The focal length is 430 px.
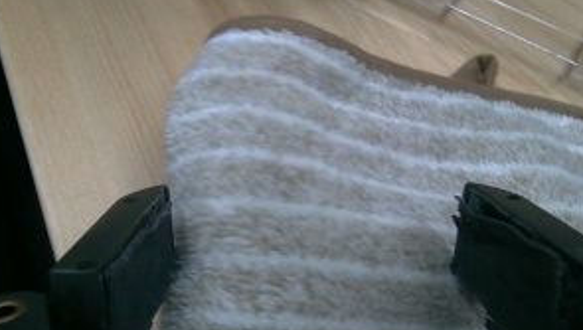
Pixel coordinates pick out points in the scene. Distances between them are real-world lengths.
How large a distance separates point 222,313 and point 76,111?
0.362ft

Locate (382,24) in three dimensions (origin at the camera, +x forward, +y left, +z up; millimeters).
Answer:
(193, -40, 62)

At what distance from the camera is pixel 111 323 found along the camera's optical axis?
0.208ft

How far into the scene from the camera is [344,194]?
116 mm

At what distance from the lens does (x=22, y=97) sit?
0.523 feet

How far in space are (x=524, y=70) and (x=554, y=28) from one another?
0.112 ft

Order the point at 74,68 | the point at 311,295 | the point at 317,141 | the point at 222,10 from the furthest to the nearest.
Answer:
the point at 222,10, the point at 74,68, the point at 317,141, the point at 311,295

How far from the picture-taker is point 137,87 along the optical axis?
0.165 meters

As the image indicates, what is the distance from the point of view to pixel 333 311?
9.1 cm

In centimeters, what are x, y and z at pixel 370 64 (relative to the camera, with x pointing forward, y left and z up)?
(15.5, -2.8, 3.6)

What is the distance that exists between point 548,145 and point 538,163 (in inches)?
0.42

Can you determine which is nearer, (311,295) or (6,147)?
(311,295)

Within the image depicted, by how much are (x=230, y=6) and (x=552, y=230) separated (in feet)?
0.527

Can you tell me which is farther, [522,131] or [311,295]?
[522,131]

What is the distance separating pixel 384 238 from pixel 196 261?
4.7 centimetres

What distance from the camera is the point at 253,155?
126 mm

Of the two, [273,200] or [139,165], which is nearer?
[273,200]

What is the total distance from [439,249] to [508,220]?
30 mm

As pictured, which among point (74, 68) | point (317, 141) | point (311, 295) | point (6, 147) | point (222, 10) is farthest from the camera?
point (6, 147)

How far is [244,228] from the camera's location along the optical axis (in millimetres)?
95

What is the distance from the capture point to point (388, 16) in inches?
7.71

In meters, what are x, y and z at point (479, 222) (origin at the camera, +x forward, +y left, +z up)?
(0.088, -0.038, -0.012)

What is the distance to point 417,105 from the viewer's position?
15.2 centimetres
